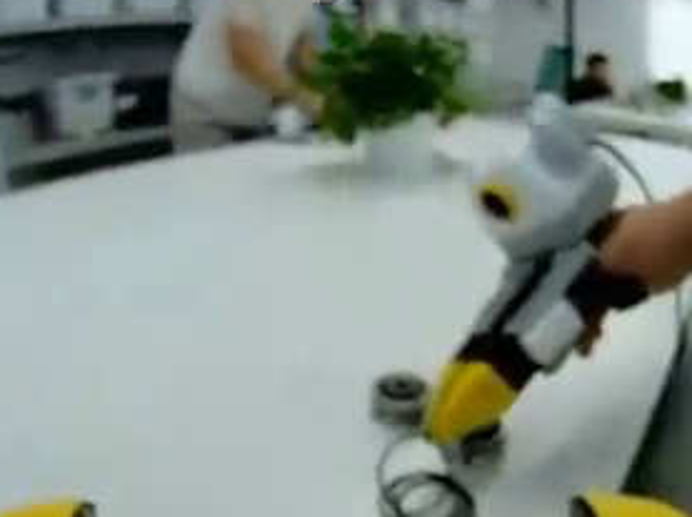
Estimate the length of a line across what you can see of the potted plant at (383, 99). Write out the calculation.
Physical size ~ 29.3 cm
Opposite edges: (309, 85), (461, 114)
Size in pixels = sqrt((461 - 309)**2 + (114 - 85)**2) = 155 px
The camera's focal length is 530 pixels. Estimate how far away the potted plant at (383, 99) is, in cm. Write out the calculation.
Distance from the camera = focal length * physical size / size in pixels = 530 * 29.3 / 155 = 100.2 cm
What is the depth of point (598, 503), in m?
0.10
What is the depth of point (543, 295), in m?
0.27
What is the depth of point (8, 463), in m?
0.29
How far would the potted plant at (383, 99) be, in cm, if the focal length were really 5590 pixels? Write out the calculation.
Distance from the camera = focal length * physical size / size in pixels = 5590 * 29.3 / 155 = 1056.7 cm
